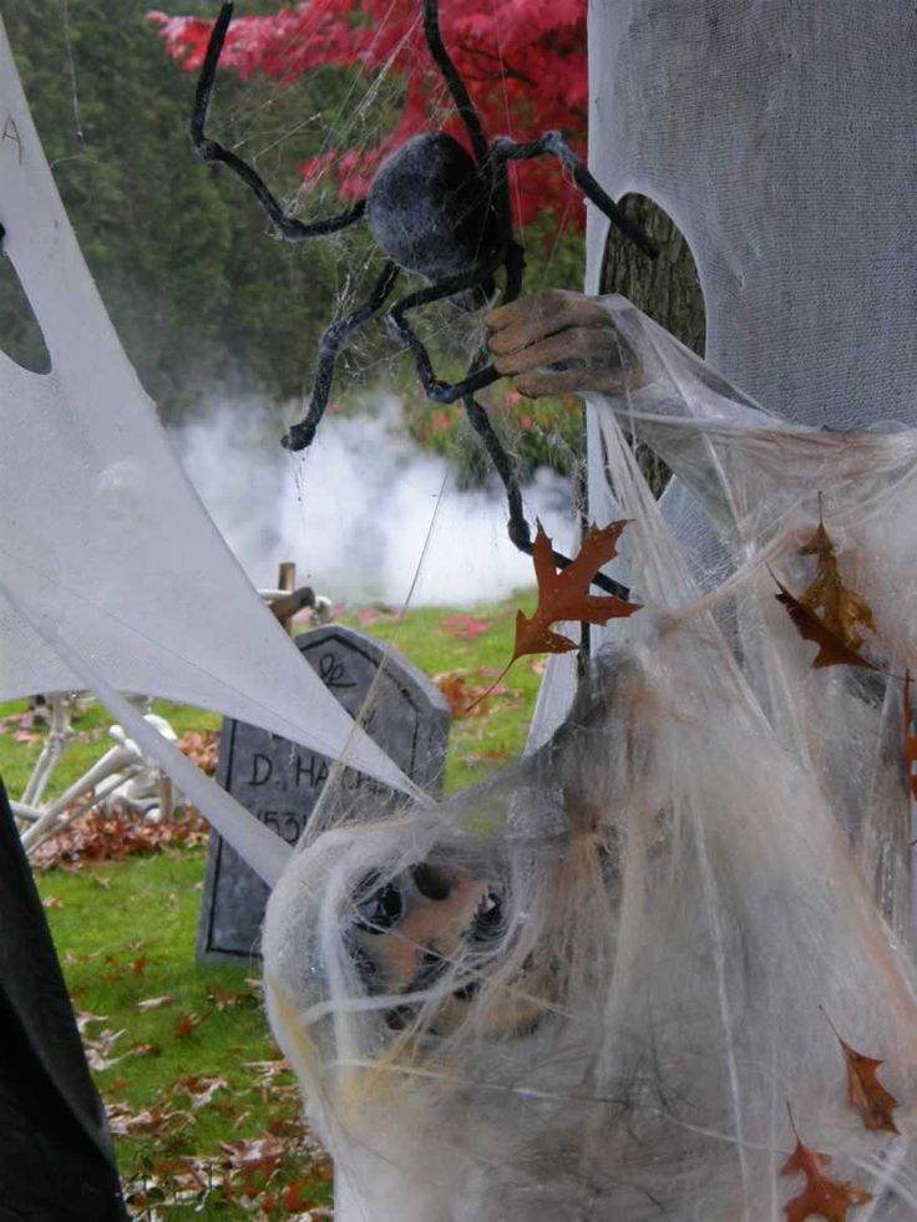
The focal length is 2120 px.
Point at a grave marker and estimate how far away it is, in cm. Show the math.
Location: (307, 771)
Opposite edges: (197, 956), (401, 657)
Size in pixels = sqrt((401 - 197)^2 + (956 - 657)^2) = 362 px
Real size ≈ 56.0 cm
Depth = focal length * real size / size in pixels = 2120 * 56.0 / 362 = 328.0 cm
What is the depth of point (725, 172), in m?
1.652
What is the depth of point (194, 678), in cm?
187.3
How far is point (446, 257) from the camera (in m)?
1.565
